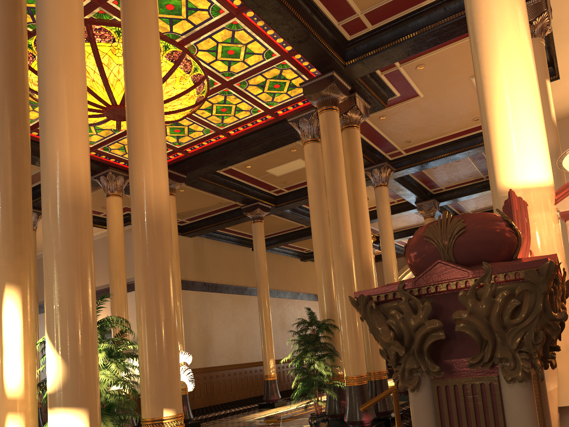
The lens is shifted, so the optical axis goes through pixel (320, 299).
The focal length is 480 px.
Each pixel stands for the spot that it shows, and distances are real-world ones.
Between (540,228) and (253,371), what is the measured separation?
55.7 ft

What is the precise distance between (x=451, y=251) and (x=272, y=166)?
11752 mm

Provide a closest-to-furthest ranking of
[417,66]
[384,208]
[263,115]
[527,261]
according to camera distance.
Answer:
[527,261]
[417,66]
[263,115]
[384,208]

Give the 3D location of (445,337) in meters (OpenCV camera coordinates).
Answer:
(0.29, 0.09, 1.14)

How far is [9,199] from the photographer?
4.09m

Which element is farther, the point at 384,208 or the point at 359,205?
the point at 384,208

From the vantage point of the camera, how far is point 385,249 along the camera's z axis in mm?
12009

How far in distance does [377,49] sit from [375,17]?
47 cm

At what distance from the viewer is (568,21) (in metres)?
8.00

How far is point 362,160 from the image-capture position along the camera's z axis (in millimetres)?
8805

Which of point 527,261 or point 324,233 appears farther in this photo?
point 324,233

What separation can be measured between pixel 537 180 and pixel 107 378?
3688mm

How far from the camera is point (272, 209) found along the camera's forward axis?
48.6 ft

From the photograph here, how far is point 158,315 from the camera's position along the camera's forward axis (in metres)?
4.26

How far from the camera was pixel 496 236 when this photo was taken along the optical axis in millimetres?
1157

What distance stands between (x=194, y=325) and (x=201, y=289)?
4.43 ft

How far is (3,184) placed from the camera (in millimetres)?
4080

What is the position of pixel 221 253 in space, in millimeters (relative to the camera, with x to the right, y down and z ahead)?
(-3841, -1759, 18332)

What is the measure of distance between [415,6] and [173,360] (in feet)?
20.2

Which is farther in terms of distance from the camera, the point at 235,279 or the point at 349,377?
the point at 235,279

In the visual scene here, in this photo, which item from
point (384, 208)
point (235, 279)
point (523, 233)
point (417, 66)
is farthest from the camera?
point (235, 279)

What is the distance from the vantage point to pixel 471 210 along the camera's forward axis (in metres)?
18.7

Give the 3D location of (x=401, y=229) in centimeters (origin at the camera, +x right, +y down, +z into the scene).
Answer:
(330, -297, 2043)
